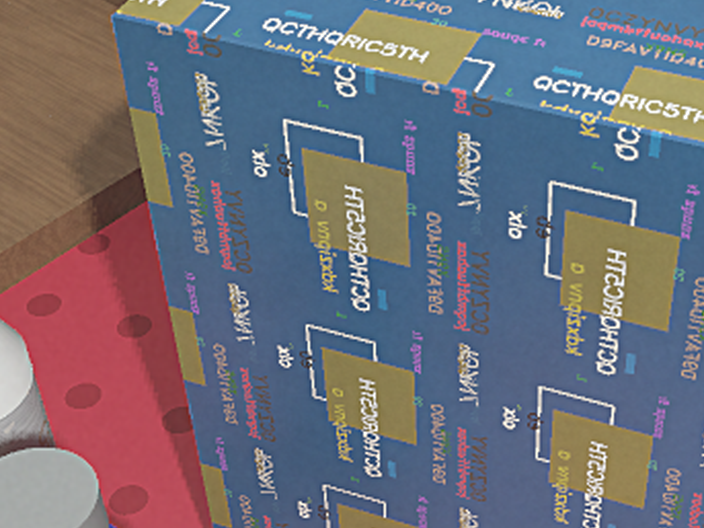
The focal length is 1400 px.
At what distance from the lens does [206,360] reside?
1.343ft

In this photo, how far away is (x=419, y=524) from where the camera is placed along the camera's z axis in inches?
16.44

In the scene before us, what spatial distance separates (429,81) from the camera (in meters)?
0.313

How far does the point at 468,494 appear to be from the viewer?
1.308ft

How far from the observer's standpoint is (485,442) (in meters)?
0.381

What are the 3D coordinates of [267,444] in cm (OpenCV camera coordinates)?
(-2.5, 5.4, 42.3)

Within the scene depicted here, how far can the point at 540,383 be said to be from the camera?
14.08 inches

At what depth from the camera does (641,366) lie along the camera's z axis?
1.112ft

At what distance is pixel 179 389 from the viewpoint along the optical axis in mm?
566

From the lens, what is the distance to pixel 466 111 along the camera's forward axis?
0.313 m
